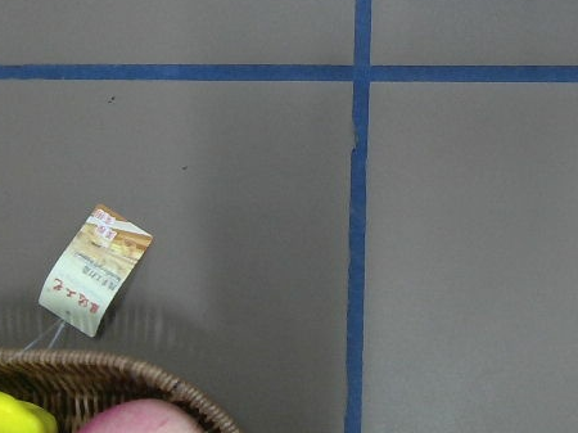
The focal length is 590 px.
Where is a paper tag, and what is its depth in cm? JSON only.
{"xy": [95, 270], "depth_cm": 36.4}
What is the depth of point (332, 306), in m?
0.359
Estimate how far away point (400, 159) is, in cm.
35.9
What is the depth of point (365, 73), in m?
0.362
